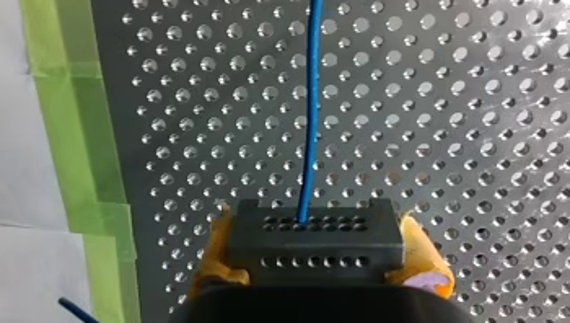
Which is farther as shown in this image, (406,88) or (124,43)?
(124,43)

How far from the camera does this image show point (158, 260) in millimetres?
379

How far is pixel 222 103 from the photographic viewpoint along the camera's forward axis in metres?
0.330

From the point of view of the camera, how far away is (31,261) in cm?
40.2

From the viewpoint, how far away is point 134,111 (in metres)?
0.343

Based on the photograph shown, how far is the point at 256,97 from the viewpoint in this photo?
1.066ft

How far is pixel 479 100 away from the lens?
303 mm

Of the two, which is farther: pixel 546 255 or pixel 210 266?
pixel 546 255

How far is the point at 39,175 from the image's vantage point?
0.372 meters

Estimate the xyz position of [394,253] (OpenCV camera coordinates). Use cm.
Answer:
(2.7, 2.3, 12.1)

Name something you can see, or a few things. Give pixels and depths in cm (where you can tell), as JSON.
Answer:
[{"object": "blue cable", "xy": [313, 105]}, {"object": "perforated desk", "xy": [487, 121], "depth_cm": 30.7}, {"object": "dark grey connector", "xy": [315, 235], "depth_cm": 12.5}]

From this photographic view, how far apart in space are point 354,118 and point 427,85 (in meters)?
0.050

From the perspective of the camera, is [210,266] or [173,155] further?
[173,155]

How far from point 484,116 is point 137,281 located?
0.928 ft

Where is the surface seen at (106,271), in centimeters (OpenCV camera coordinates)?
(-13.9, 8.6, 39.1)

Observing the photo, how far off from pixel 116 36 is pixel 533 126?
0.273 meters

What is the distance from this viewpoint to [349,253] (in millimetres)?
121

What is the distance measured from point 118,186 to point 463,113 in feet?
0.808
